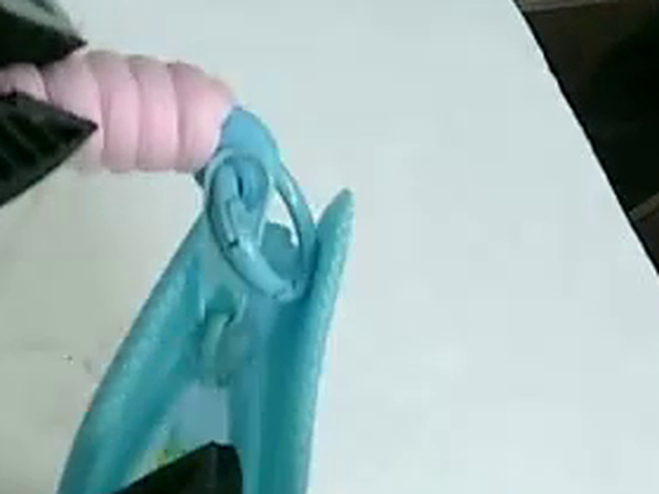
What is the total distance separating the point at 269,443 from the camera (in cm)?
15.5

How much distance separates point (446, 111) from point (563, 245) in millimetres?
81

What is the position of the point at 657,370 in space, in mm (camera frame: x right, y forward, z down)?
(149, 483, 56)

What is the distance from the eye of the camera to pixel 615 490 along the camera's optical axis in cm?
43.6

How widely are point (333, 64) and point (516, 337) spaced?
0.464 feet

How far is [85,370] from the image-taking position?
341 mm

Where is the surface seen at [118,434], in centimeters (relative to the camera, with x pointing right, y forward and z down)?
(-3.2, 15.8, 2.8)

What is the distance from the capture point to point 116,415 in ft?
0.519

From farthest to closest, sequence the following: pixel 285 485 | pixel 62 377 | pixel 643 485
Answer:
1. pixel 643 485
2. pixel 62 377
3. pixel 285 485

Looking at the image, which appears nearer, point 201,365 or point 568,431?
point 201,365

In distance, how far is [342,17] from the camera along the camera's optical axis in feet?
1.587

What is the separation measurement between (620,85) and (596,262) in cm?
159.4

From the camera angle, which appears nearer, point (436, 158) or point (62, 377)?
point (62, 377)

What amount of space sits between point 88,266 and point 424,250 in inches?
5.82

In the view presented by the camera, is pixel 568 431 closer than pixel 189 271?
No

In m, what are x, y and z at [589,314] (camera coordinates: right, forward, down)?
(0.116, 0.477, 0.030)

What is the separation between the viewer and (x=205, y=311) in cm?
16.9

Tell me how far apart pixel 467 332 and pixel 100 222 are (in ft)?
0.516

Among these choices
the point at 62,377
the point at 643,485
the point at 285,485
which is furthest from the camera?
the point at 643,485

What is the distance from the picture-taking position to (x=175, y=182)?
39.4 centimetres

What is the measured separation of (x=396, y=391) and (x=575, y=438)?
0.088 meters

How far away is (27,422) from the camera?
0.323m

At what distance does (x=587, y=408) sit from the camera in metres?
0.450
